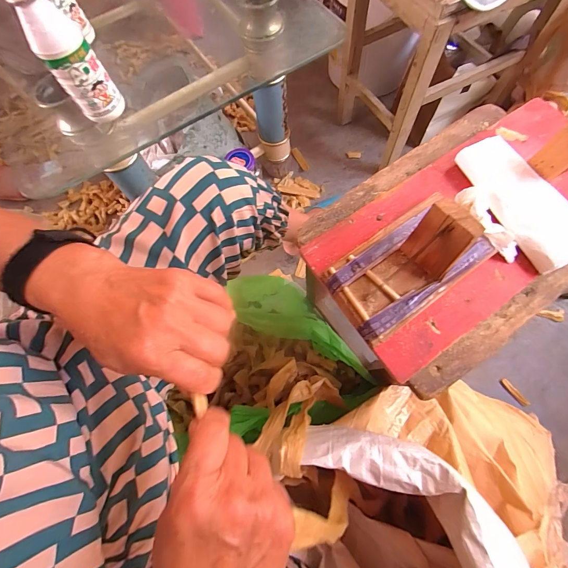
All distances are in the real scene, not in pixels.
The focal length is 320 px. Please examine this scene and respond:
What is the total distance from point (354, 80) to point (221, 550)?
35.17 inches

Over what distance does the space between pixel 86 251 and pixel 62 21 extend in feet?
0.852

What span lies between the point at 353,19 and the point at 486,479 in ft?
2.827

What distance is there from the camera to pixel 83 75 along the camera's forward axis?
33.8 centimetres

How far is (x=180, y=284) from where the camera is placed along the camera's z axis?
0.805ft

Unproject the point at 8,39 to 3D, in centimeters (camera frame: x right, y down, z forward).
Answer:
(-83.2, -74.7, 91.2)

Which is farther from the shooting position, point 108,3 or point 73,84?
point 108,3

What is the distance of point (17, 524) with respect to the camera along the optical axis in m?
0.223

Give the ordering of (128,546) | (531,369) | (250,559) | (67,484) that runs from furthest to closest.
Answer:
1. (531,369)
2. (128,546)
3. (67,484)
4. (250,559)

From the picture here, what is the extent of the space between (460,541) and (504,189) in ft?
1.135

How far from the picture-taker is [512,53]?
0.612 meters

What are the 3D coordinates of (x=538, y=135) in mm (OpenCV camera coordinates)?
(314, -185, 365)

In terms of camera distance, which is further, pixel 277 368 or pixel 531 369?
pixel 531 369

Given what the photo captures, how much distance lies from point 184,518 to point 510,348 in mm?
779

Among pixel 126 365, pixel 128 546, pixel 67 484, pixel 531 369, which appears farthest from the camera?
pixel 531 369

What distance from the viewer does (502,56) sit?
0.619 metres

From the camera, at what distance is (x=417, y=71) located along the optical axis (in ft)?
1.806

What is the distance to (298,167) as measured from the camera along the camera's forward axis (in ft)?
2.915

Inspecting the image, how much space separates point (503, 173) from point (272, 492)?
37.2 centimetres

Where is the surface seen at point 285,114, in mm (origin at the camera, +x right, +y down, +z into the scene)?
(3, -387, 681)

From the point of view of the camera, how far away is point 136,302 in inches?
9.15

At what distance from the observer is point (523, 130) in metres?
0.371

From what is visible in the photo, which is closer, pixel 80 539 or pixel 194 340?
pixel 194 340
